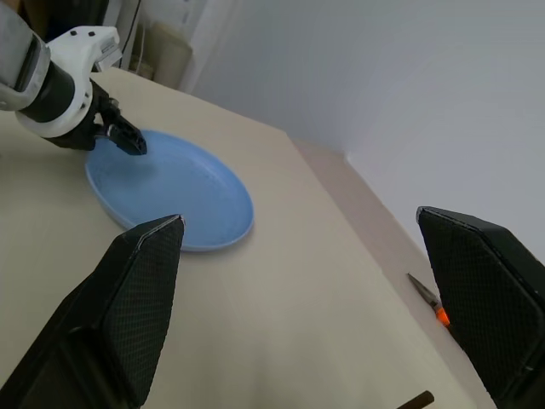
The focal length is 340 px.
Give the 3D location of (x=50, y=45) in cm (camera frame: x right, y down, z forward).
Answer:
(-18.7, -13.7, 28.7)

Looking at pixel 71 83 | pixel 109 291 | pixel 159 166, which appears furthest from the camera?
pixel 159 166

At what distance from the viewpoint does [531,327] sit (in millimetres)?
62

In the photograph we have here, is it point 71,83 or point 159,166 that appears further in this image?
point 159,166

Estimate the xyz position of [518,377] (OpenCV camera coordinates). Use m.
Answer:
(0.047, 0.033, 0.063)

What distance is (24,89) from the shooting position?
224mm

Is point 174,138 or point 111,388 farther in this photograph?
point 174,138

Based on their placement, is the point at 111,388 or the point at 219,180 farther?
the point at 219,180

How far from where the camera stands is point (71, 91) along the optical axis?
0.876 feet

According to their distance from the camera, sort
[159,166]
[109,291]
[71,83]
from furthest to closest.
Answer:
[159,166]
[71,83]
[109,291]

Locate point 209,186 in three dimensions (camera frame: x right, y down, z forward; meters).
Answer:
(-0.076, -0.024, 0.441)

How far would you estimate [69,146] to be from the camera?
1.002ft

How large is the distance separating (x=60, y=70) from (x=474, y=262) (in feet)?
0.989

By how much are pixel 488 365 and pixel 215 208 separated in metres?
0.358

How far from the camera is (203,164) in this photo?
462mm

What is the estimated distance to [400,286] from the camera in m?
0.506

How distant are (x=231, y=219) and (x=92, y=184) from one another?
0.509ft

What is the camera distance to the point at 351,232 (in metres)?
0.563

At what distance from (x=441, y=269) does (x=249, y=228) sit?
11.98 inches

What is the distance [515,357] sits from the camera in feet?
0.207

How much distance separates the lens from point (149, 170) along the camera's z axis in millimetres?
394

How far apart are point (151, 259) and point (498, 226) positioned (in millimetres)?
80

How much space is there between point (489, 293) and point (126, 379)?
0.246 feet
